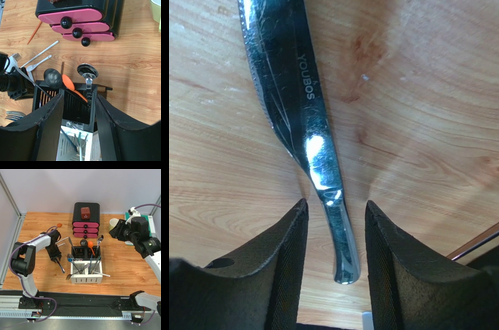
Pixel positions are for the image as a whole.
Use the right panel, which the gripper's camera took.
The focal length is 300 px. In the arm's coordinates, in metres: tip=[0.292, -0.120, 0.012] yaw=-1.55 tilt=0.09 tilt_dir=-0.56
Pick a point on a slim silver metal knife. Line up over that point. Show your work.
Slim silver metal knife: pixel (291, 82)
Going straight down, the gripper lands at: (336, 205)
Gap right in the image ~ -0.015 m
Gap up in the image ~ 0.070 m
Image right, in the arm's axes = (cos(yaw), sin(yaw)) = (cos(-1.55), sin(-1.55)) = (0.021, -1.000)
Image up, in the arm's axes = (-sin(yaw), cos(yaw)) = (1.000, 0.021)
Move = gap right * image right + gap up * image up = -0.015 * (0.021, -1.000) + 0.070 * (1.000, 0.021) = (0.070, 0.016) m
New position = tip + move = (0.292, -0.120) + (0.070, 0.016) = (0.362, -0.104) m
Distance to move = sqrt(0.070**2 + 0.016**2) = 0.072 m
Already lined up (within 0.02 m)? 0.072 >= 0.02, so no
